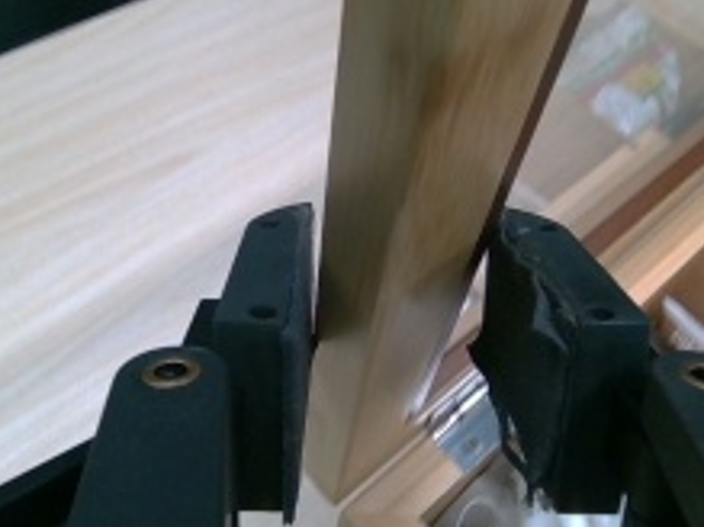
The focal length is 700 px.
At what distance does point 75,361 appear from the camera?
250 mm

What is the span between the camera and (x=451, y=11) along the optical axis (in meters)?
0.062

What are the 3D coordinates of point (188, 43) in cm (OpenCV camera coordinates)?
(-8.6, -11.5, 35.8)

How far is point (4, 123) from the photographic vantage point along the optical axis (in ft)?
1.035

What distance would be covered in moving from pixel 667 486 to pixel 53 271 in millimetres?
250

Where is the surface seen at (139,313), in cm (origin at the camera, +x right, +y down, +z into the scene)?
(-8.0, 1.9, 26.4)

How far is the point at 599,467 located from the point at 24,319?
0.765ft

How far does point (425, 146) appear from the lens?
73mm

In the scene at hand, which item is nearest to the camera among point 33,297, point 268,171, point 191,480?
point 191,480

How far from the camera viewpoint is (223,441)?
2.42 inches

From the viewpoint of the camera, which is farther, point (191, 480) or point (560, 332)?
point (560, 332)

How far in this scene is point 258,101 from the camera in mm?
336

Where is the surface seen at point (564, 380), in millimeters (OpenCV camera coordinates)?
(23, 13, 76)

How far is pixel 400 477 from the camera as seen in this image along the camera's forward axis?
0.523 ft

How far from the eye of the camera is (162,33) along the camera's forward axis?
14.21 inches

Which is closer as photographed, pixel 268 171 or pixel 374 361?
pixel 374 361

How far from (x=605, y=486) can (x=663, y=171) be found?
6.39 inches

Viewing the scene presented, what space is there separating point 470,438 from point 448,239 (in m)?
0.091

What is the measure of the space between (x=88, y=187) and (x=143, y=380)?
25.0cm

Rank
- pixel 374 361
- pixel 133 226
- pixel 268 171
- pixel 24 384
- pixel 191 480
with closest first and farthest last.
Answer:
pixel 191 480
pixel 374 361
pixel 24 384
pixel 133 226
pixel 268 171

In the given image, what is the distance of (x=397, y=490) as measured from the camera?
158 millimetres

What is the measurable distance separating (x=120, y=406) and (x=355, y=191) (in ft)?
0.117

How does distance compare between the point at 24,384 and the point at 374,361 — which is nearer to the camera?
the point at 374,361
